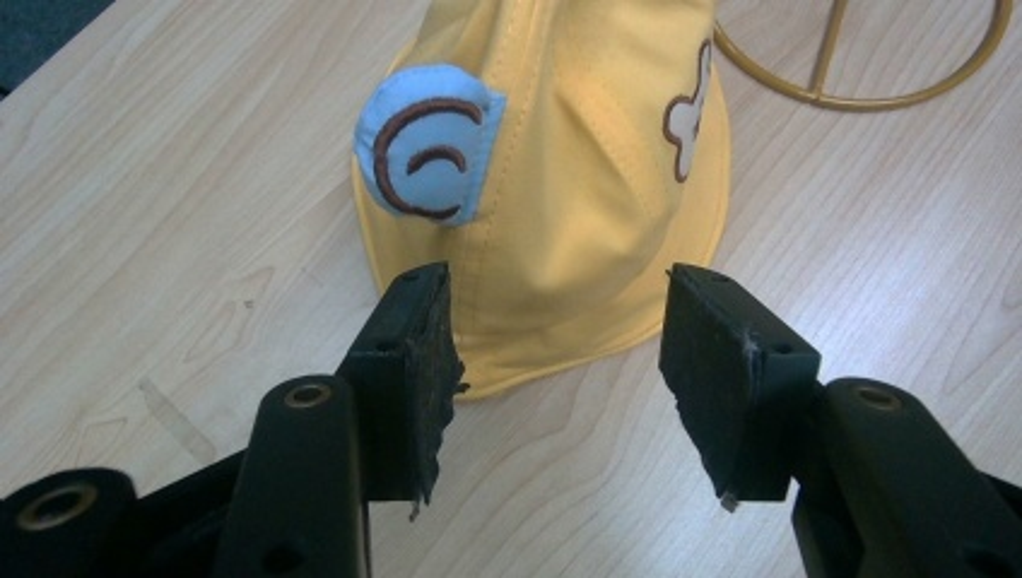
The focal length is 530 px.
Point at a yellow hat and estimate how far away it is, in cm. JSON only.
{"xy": [541, 174], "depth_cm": 16.4}
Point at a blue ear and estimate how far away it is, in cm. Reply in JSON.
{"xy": [435, 111], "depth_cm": 13.3}
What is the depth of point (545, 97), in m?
0.159
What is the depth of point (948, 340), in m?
0.232
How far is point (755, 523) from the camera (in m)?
0.223
